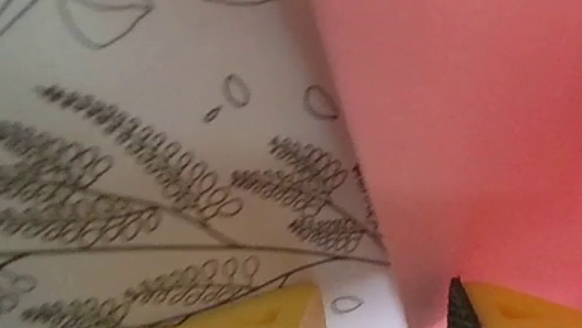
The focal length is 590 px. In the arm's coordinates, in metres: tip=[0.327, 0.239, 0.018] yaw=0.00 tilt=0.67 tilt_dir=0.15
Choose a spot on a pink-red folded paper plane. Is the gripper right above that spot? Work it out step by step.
Pink-red folded paper plane: pixel (543, 70)
Spot straight below the gripper: (360, 287)
Error right in the picture: about 0.034 m
Error up in the picture: about 0.033 m
Picture right, in the arm's axes = (cos(yaw), sin(yaw)) = (cos(0.00), sin(0.00)) = (1.000, 0.000)
Picture up, in the arm's axes = (-sin(yaw), cos(yaw)) = (0.000, 1.000)
Move = error right * picture right + error up * picture up = 0.034 * (1.000, 0.000) + 0.033 * (0.000, 1.000) = (0.034, 0.033) m
New position = tip + move = (0.327, 0.239) + (0.034, 0.033) = (0.361, 0.272) m
Length of the move = sqrt(0.034^2 + 0.033^2) = 0.047 m
Lined up (within 0.02 m)? 0.047 >= 0.02, so no
